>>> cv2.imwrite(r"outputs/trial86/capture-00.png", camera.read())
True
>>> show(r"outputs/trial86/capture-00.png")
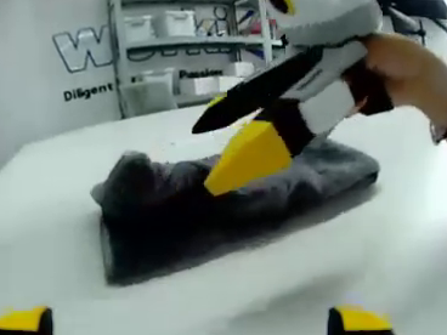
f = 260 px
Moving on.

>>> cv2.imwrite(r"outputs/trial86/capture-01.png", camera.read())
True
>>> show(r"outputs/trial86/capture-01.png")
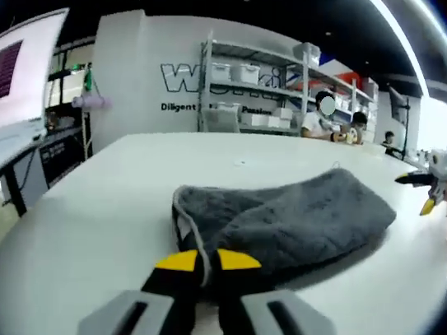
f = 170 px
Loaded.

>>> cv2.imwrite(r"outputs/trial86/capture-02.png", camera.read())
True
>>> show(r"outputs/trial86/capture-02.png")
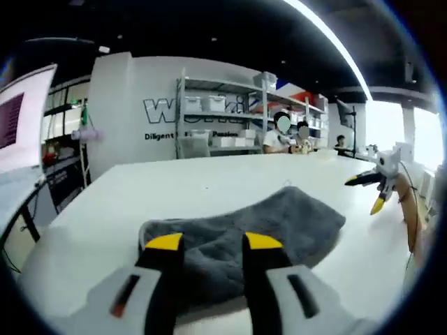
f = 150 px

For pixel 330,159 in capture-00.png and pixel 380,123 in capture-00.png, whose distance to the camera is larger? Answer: pixel 380,123 in capture-00.png
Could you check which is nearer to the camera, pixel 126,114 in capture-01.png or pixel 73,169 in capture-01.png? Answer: pixel 73,169 in capture-01.png
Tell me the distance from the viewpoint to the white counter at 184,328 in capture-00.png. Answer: approximately 5.7 inches
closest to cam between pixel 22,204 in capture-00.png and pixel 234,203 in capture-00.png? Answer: pixel 234,203 in capture-00.png
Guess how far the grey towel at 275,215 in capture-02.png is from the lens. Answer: approximately 9.4 inches
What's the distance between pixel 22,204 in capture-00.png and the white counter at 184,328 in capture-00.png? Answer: approximately 14.4 inches
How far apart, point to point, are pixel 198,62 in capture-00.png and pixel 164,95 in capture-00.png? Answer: approximately 61.9 inches
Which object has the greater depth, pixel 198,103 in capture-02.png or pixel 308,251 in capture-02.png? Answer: pixel 198,103 in capture-02.png
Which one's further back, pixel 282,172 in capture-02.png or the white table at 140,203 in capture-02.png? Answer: pixel 282,172 in capture-02.png
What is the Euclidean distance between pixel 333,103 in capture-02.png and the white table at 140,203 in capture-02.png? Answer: approximately 255.7 inches
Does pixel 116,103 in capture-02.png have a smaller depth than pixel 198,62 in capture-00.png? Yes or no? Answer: yes
